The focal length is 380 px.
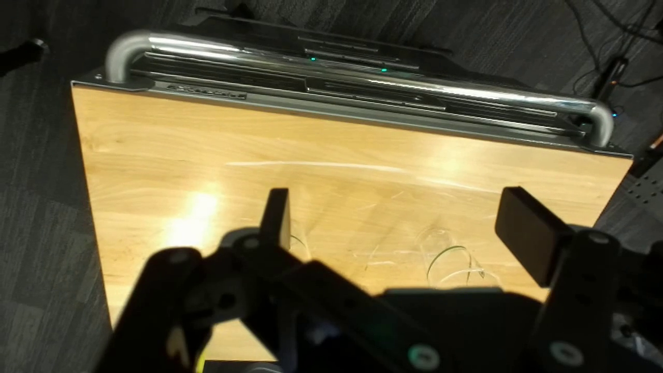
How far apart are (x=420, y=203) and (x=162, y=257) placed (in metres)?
0.452

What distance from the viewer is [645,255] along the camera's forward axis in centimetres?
11.5

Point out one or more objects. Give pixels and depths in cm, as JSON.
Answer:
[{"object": "metal handle", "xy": [362, 78], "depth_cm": 47.0}]

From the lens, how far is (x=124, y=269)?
21.22 inches

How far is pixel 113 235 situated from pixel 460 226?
480 millimetres

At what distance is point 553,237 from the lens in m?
0.126

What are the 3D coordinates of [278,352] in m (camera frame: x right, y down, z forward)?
(-0.014, 0.044, 0.102)

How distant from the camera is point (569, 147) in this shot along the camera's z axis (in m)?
0.504

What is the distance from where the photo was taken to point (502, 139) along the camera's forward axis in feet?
1.601

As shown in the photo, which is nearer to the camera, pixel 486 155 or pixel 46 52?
pixel 486 155

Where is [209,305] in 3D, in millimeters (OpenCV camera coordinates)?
(-36, 34, 110)

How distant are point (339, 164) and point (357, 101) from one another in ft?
0.266

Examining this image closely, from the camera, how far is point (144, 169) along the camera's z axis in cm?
46.6

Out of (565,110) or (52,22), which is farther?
(52,22)

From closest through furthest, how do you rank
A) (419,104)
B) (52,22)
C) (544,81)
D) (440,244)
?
(419,104) < (440,244) < (52,22) < (544,81)

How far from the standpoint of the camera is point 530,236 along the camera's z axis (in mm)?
138

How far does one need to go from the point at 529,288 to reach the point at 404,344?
660 millimetres

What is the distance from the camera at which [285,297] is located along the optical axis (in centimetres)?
9.0
